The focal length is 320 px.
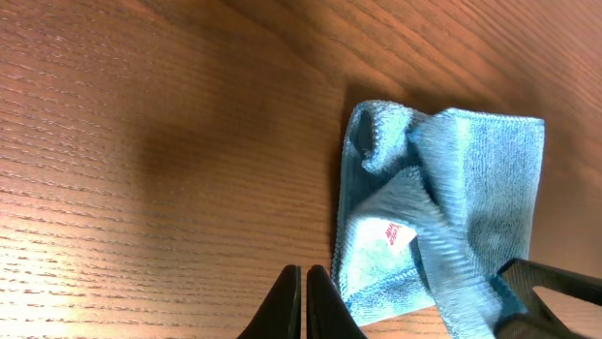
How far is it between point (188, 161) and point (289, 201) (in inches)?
2.18

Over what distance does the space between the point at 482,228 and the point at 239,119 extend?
0.486ft

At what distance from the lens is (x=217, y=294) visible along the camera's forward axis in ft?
0.50

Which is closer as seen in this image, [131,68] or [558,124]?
[131,68]

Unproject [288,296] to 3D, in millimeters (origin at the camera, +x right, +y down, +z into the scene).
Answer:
(-3, 29, 71)

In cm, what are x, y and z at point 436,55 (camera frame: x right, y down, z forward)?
(9.0, -7.6, 20.8)

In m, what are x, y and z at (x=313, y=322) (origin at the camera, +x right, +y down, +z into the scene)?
(0.002, 0.031, 0.063)

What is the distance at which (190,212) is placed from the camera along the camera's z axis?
144mm

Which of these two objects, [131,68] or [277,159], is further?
[277,159]

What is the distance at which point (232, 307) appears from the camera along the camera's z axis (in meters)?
0.16

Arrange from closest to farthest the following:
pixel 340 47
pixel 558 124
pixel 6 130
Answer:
pixel 6 130 → pixel 340 47 → pixel 558 124

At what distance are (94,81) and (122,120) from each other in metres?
0.02

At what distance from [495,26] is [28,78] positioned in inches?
11.14

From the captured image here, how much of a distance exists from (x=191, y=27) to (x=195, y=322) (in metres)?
0.14

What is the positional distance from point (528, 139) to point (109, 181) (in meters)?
0.22

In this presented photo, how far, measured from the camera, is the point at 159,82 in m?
0.13

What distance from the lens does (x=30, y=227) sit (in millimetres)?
118

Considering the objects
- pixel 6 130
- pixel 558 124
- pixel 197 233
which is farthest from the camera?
pixel 558 124

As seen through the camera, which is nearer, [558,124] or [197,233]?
[197,233]

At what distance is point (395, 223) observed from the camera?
0.478ft

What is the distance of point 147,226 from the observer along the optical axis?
136mm

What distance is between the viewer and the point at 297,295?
76 millimetres

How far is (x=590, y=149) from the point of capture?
31.7cm
